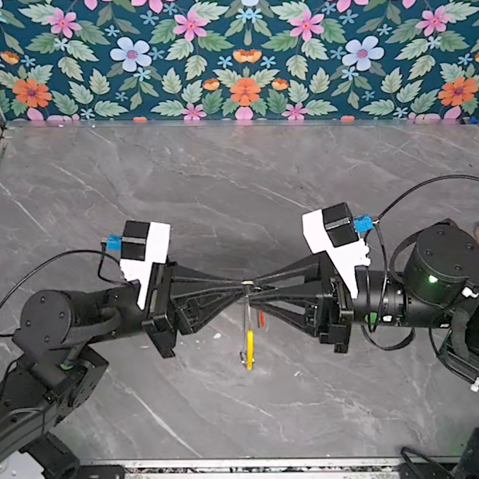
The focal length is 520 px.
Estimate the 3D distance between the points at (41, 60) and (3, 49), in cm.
7.8
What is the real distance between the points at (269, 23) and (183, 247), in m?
0.490
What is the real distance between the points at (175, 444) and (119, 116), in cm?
73.6
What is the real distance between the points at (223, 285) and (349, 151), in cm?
72.3
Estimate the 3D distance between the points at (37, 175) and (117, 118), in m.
0.236
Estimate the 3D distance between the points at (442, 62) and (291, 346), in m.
0.703
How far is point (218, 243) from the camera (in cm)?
103.0
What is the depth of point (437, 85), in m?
1.189
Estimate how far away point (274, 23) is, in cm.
106.3
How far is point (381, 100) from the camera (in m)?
1.229
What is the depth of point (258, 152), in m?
1.176
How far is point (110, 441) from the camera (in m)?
0.808
